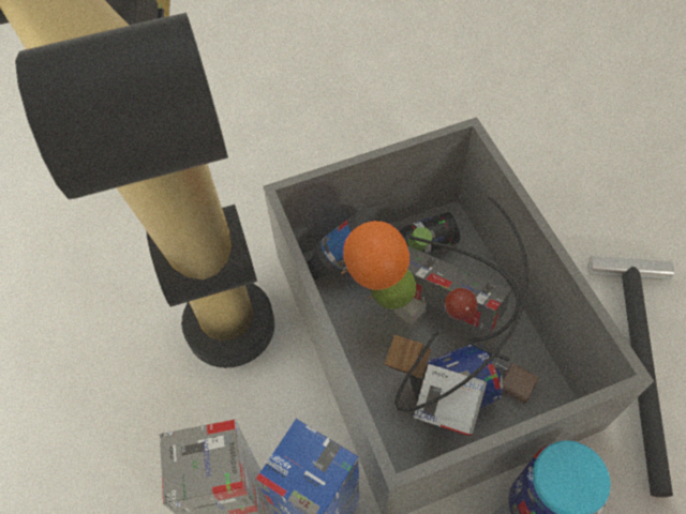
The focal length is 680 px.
Question: which is deeper the ball located at (461, 303) or the jar located at (562, 482)
Answer: The ball

Question: Let me know the depth of the plug located at (518, 382). Round it.
Answer: 0.87 meters

Question: Between the plug located at (518, 382) and the ball located at (461, 303), what's the distance? Round it.
Answer: 0.14 meters

Question: Does the box located at (452, 405) or the spot at pixel (509, 227) sit farther from the camera?
Answer: The spot at pixel (509, 227)

Question: What's the z-distance of the spot at pixel (552, 301) from the camera? Round it.
Answer: 0.85 meters

